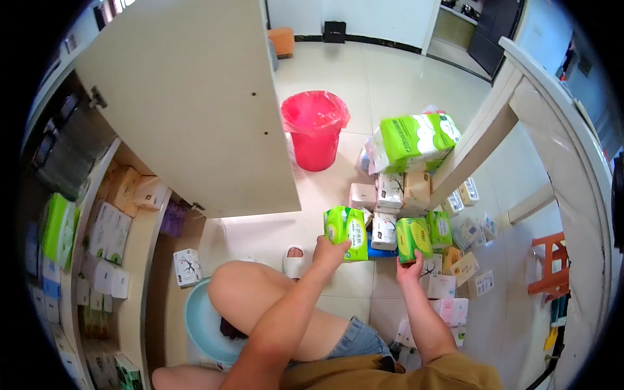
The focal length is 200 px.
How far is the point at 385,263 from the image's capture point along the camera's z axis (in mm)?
726

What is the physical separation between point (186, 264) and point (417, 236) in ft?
2.484

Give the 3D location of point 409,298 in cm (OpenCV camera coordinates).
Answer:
(21.8, 24.0, 42.8)

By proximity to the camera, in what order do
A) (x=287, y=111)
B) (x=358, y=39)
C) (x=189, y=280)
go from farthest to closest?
(x=358, y=39), (x=287, y=111), (x=189, y=280)

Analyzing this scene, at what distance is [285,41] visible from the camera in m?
1.214

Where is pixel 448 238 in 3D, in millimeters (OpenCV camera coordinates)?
(456, 132, 617)

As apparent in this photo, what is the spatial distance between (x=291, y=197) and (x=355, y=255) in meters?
0.250

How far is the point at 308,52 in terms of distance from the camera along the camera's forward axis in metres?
1.431

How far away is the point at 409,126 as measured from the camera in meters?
0.512

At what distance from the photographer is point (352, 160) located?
35.78 inches

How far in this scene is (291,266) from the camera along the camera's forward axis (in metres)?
0.681

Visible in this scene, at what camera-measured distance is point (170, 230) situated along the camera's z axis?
0.568 m

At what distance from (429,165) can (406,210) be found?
0.187m

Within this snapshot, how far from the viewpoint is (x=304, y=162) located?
0.829m

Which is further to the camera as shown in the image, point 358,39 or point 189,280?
point 358,39

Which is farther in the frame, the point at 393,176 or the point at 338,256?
the point at 393,176

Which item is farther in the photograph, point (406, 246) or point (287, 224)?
point (287, 224)

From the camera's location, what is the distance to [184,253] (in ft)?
1.844

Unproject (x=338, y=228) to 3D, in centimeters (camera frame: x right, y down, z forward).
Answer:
(3.7, 5.8, 45.9)

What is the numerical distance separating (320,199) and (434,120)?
0.535m

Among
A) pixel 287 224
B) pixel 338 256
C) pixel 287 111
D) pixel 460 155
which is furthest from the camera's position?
pixel 287 224

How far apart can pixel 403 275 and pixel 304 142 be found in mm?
581

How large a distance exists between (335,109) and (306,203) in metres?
0.394
